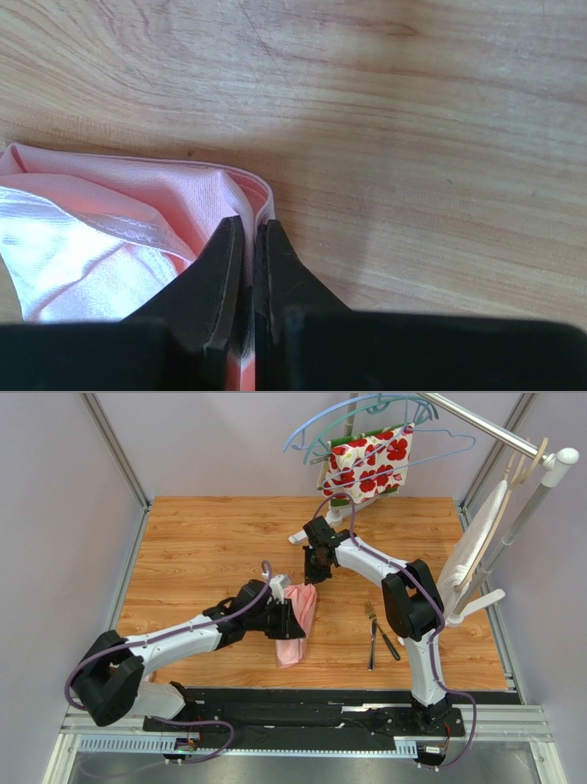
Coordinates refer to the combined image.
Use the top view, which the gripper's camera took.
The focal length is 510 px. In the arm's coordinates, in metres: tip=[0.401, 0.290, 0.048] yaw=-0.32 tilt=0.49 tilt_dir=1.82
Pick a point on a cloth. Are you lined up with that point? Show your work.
Cloth: pixel (88, 233)
Spot straight below the gripper: (268, 186)
Error right in the picture ≈ -0.065 m
Error up in the picture ≈ -0.023 m
Picture right, in the arm's axes = (cos(yaw), sin(yaw)) = (cos(-0.32), sin(-0.32)) = (0.949, -0.315)
Picture up, in the arm's axes = (-sin(yaw), cos(yaw)) = (0.315, 0.949)
Move = error right × picture right + error up × picture up = -0.065 × (0.949, -0.315) + (-0.023) × (0.315, 0.949) = (-0.069, -0.001) m
Target = tip + move = (0.401, 0.290) + (-0.069, -0.001) = (0.332, 0.289) m
Distance to move = √((-0.069)² + (-0.001)²) = 0.069 m
Lined up (within 0.02 m)? 0.069 ≥ 0.02, so no
